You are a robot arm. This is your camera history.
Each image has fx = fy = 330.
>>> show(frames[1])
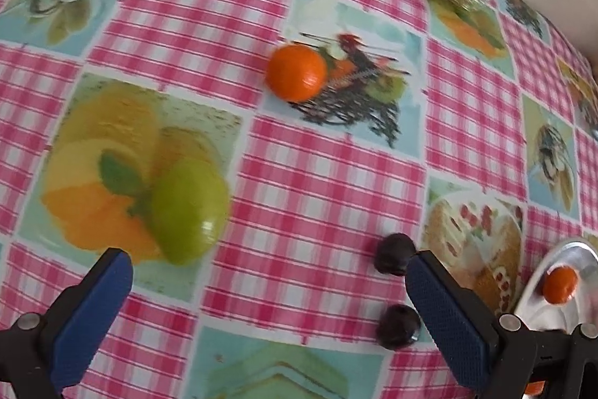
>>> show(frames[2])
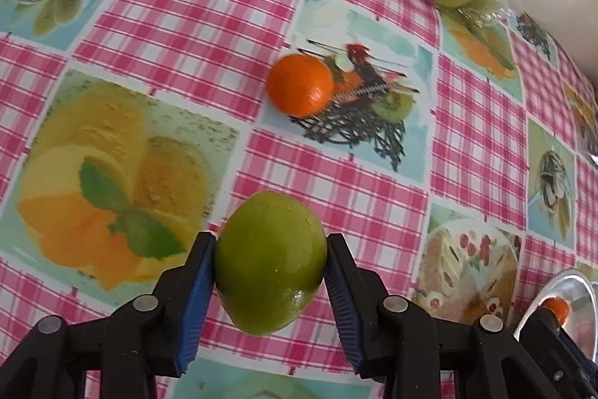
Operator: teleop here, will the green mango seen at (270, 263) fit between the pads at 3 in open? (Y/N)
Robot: Y.
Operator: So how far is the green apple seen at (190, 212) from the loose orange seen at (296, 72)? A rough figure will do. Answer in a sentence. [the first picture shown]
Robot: I'd say 4 in.
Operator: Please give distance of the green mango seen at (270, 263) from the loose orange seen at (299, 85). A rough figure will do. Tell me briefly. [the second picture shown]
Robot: About 4 in, straight-line.
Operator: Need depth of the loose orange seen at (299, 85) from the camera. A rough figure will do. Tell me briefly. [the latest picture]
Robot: Estimated at 7 in.
